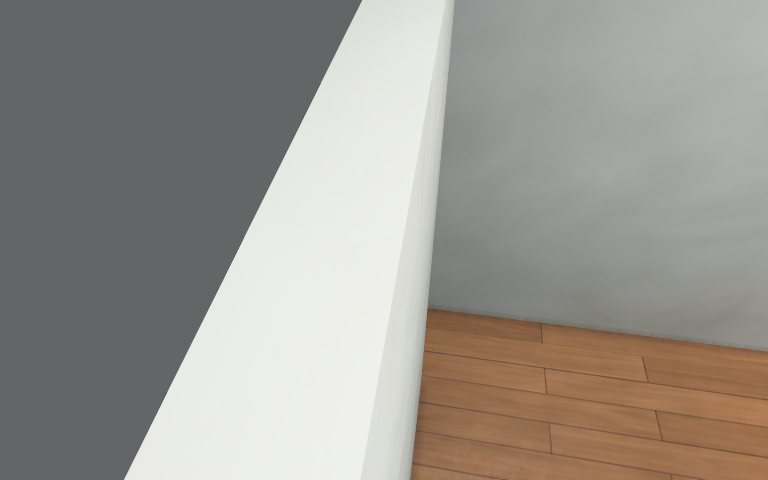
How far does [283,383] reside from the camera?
0.115m

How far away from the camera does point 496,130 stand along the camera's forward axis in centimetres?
115.7

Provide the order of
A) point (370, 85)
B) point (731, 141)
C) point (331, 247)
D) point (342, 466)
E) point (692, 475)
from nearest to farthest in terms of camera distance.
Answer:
point (342, 466)
point (331, 247)
point (370, 85)
point (731, 141)
point (692, 475)

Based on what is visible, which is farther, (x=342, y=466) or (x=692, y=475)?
(x=692, y=475)

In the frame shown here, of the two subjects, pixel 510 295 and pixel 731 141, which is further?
pixel 510 295

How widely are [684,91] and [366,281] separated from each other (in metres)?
1.195

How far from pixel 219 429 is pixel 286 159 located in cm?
11.3

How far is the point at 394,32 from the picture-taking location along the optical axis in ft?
0.832

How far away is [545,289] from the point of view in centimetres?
173.4

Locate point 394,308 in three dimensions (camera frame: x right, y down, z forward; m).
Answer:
(0.004, 0.025, 0.142)

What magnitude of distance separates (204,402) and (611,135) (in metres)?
1.257

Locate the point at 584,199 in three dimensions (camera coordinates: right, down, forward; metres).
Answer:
(0.661, -0.133, 1.304)

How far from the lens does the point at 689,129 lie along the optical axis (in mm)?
1057

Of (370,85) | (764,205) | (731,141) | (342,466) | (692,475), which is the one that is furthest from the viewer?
(692,475)

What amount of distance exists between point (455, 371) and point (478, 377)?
10.5 cm

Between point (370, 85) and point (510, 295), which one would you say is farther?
point (510, 295)

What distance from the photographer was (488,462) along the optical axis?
1589mm

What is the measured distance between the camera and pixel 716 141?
1070 millimetres

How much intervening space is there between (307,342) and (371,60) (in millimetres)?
176

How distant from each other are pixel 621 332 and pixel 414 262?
2.055 m

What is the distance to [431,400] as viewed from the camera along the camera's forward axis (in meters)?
1.748

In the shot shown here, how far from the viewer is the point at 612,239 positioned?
4.678ft

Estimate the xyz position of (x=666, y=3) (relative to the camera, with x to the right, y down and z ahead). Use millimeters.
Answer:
(605, -506, 847)
